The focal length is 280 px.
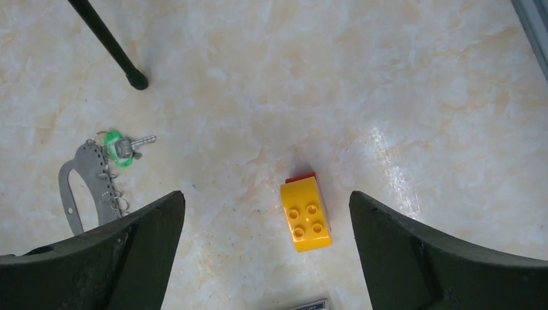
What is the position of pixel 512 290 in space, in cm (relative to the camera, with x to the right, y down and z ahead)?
(4.4, 2.4, 5.0)

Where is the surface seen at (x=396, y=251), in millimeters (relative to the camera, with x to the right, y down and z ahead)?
(41, 32, 94)

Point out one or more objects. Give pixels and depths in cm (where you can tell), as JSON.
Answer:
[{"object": "keys", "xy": [124, 147], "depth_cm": 34.4}, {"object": "keyring", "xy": [78, 184]}]

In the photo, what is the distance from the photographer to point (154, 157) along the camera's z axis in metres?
0.341

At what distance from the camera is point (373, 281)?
0.373ft

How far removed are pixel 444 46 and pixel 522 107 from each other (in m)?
0.094

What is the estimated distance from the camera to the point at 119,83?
34.4 centimetres

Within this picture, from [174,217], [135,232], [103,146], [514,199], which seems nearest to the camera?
[135,232]

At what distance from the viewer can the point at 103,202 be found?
1.168ft

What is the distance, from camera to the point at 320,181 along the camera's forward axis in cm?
30.7

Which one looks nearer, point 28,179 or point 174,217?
point 174,217

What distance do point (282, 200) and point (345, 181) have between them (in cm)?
9.2

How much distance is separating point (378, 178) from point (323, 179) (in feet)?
0.189

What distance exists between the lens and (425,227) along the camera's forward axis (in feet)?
0.315

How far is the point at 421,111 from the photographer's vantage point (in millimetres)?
285

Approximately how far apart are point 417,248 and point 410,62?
10.10 inches

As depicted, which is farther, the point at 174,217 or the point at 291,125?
the point at 291,125

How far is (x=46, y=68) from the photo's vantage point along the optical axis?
1.184 ft
